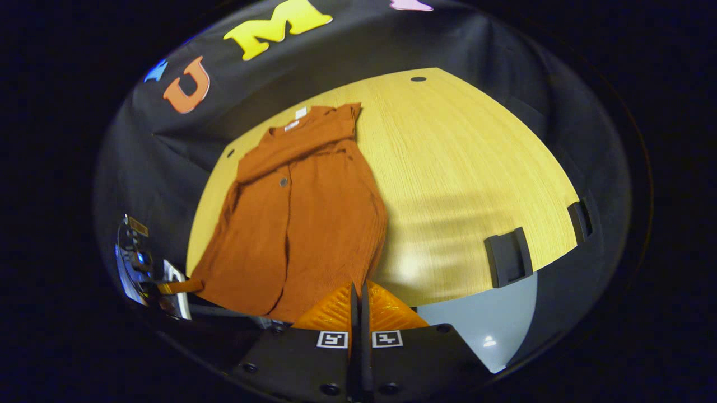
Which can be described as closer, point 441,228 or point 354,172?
point 441,228

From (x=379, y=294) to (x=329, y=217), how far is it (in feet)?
0.676

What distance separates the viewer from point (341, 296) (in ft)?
0.372

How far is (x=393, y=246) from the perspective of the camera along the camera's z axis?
0.248 m

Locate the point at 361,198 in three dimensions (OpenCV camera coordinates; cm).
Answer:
(0.3, -1.3, 29.6)

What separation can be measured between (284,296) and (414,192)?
0.288 metres

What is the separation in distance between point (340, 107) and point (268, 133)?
27.7cm

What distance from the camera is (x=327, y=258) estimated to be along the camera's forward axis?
26.4cm

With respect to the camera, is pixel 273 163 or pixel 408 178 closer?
pixel 408 178

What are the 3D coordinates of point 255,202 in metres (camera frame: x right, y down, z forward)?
(-0.257, -0.010, 0.394)

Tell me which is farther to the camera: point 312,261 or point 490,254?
point 312,261

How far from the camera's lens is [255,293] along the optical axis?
0.855ft

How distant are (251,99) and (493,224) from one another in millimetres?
860

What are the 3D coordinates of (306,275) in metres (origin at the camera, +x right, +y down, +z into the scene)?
(-0.084, 0.125, 0.258)

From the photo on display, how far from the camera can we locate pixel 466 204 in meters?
0.237

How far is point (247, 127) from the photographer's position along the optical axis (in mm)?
615

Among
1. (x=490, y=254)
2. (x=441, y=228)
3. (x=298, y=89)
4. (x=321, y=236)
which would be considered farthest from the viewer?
(x=298, y=89)

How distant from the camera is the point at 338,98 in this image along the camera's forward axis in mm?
537

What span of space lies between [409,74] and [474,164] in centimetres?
54.6

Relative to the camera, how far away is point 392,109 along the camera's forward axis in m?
0.405

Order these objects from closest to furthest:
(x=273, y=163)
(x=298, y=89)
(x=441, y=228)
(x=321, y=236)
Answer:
1. (x=441, y=228)
2. (x=321, y=236)
3. (x=273, y=163)
4. (x=298, y=89)

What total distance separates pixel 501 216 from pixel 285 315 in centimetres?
37.2

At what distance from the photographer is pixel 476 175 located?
25.1 centimetres
